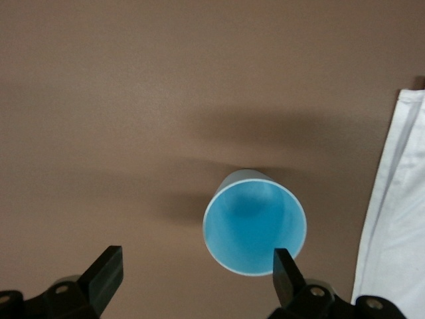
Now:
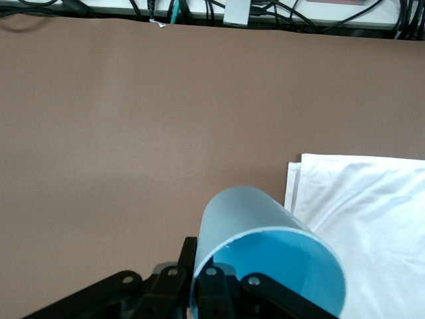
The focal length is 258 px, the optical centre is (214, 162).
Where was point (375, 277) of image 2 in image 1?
out of view
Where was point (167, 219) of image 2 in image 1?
[200, 170]
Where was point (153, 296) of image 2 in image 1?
on the gripper
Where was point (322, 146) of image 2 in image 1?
out of view
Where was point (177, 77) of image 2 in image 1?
out of view
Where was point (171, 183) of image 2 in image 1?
[208, 115]
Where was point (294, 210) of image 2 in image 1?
[396, 166]
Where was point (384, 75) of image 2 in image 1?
out of view
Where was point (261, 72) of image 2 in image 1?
out of view
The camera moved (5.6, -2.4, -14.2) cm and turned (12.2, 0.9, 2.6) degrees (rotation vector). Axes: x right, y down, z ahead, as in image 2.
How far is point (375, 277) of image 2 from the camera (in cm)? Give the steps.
Same point in image 1: out of view, so can't triangulate
Estimated depth ≈ 39.0 cm
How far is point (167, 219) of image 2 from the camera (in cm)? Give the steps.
Same point in image 1: (200, 170)
Lens distortion: small
Corrected for the turn = (200, 170) rotated by (-12.2, -0.9, -2.6) degrees = (197, 227)
Shift in x = 197 − 167 = 30 px
Pixels from centre = 197 − 214 = -17 px
Depth = (focal length × move right − pixels from centre × move ahead) / shift = (258 × 5.6 − (-17) × (-14.2)) / 30 = (1444.8 − 241.4) / 30 = 1203.4 / 30 = 40.1 cm
